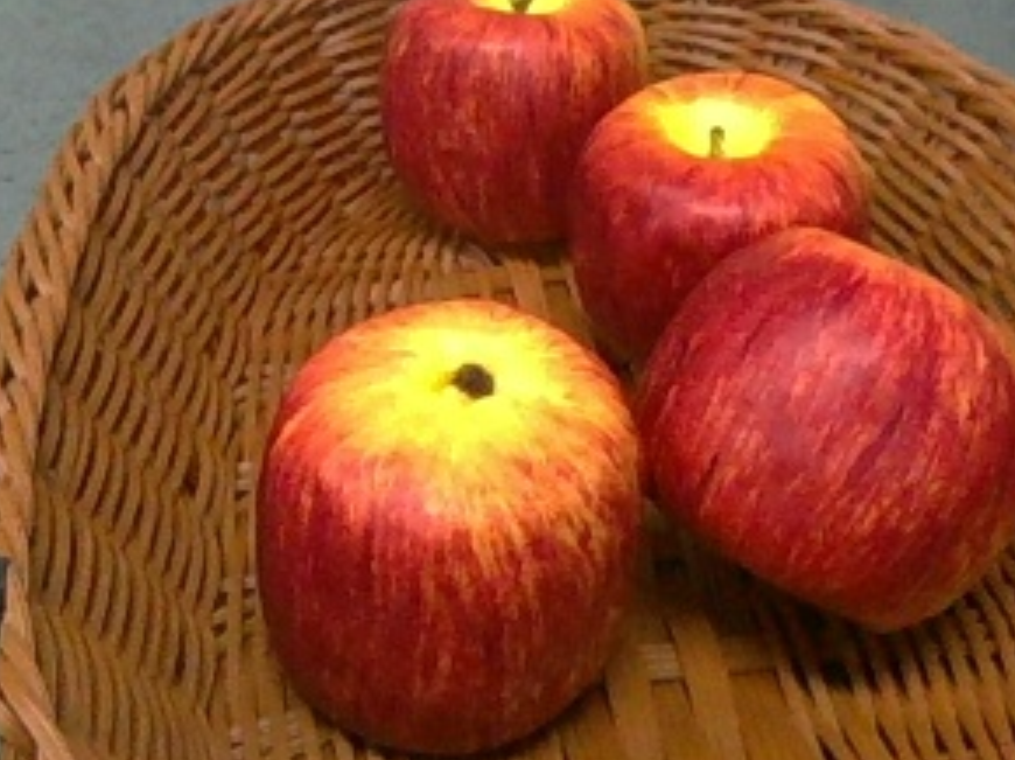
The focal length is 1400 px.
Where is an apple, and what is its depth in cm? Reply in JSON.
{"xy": [449, 471], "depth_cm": 21.9}
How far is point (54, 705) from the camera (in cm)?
18.7
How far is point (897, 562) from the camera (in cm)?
23.1
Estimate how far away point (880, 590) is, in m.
0.235
